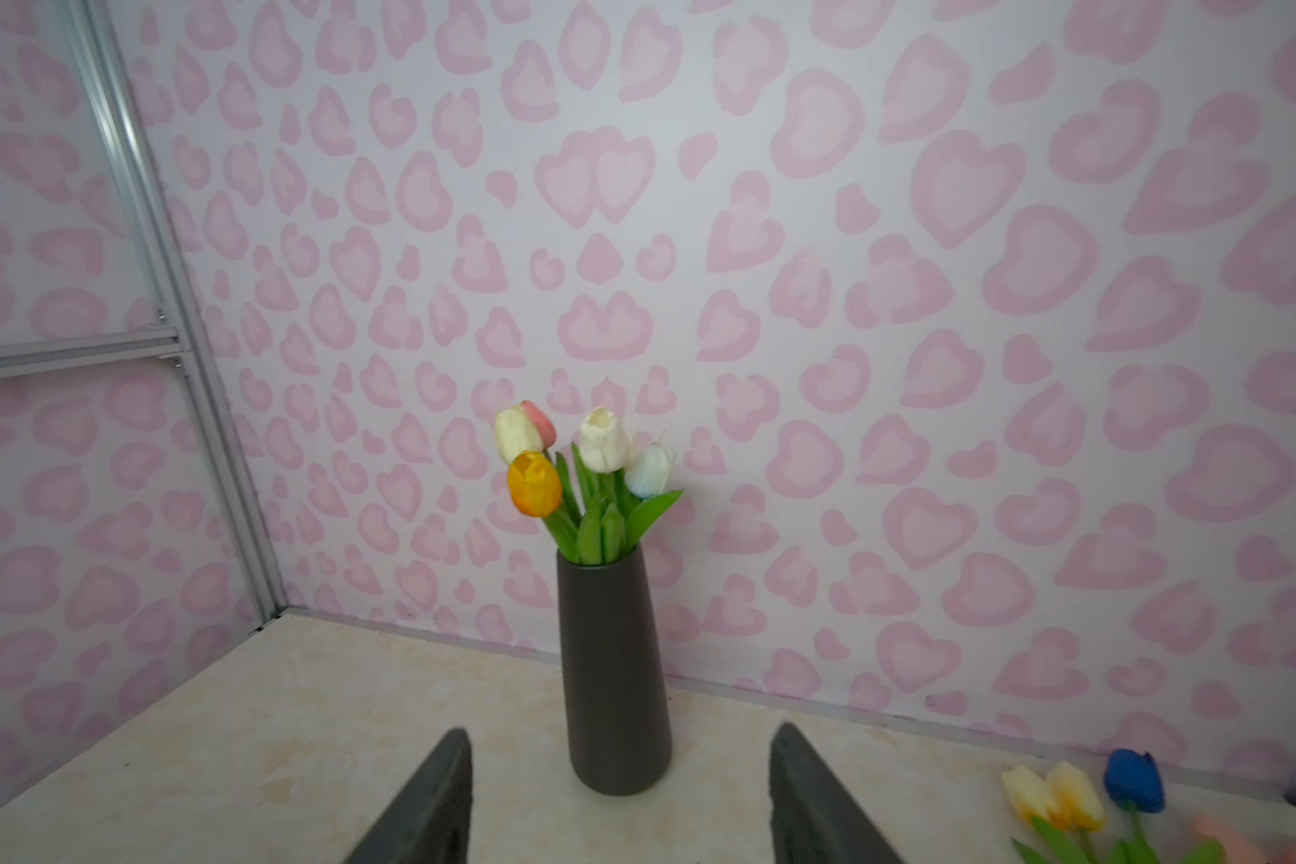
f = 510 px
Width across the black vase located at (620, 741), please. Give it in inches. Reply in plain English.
The width of the black vase located at (620, 741) is 3 in.

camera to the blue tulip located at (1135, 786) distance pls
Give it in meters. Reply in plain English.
Along the camera's viewing axis, the blue tulip located at (1135, 786) is 0.40 m out.

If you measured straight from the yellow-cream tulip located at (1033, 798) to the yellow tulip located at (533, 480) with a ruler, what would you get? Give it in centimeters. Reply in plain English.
The estimated distance from the yellow tulip located at (533, 480) to the yellow-cream tulip located at (1033, 798) is 44 cm.

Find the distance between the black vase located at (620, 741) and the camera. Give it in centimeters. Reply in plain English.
The black vase located at (620, 741) has a depth from the camera of 44 cm.

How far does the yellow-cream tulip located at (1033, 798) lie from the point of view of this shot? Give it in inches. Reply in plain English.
Looking through the camera, the yellow-cream tulip located at (1033, 798) is about 15 in away.

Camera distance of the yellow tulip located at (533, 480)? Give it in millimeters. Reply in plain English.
The range from the camera to the yellow tulip located at (533, 480) is 325 mm.

